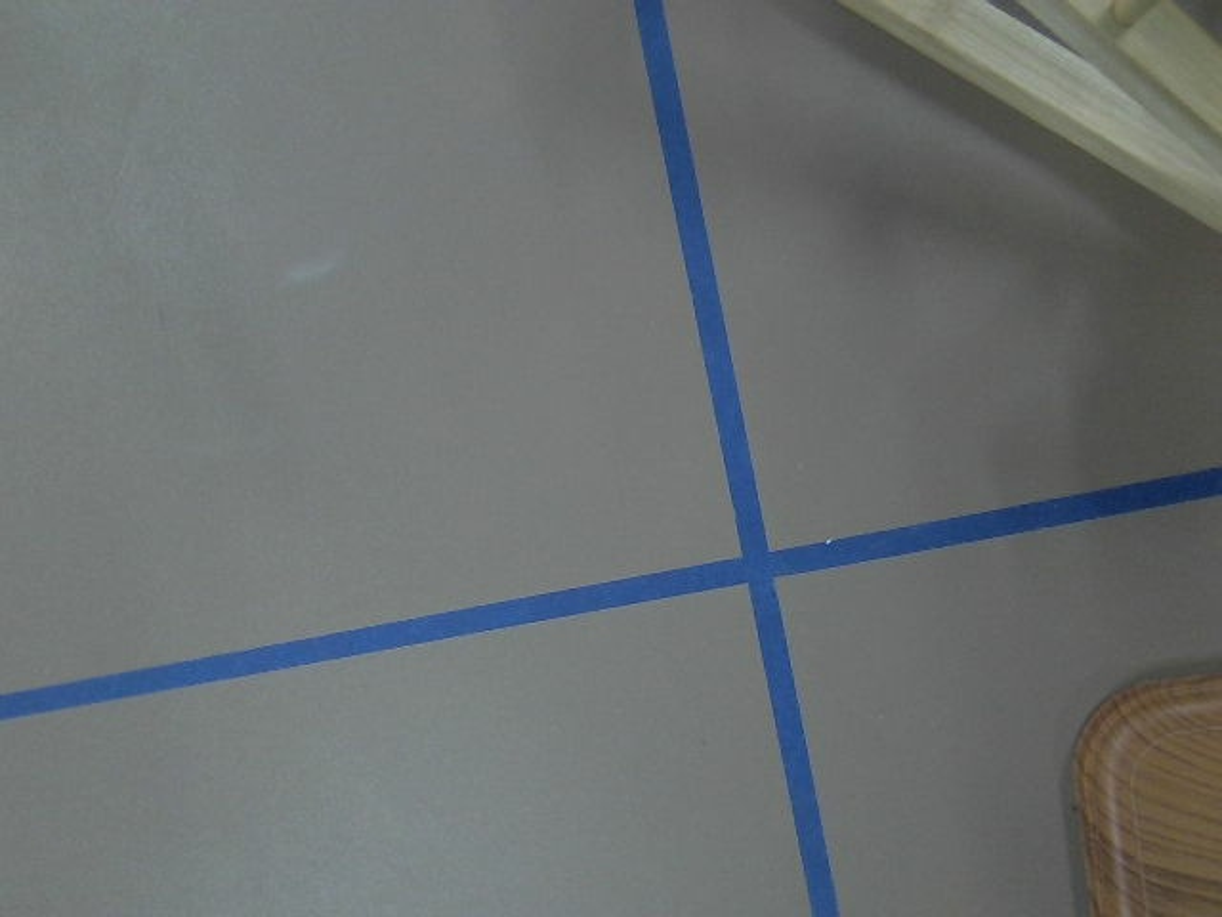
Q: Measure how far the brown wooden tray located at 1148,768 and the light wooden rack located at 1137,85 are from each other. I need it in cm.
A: around 23.0 cm
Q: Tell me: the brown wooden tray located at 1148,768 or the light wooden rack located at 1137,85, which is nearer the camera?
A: the light wooden rack
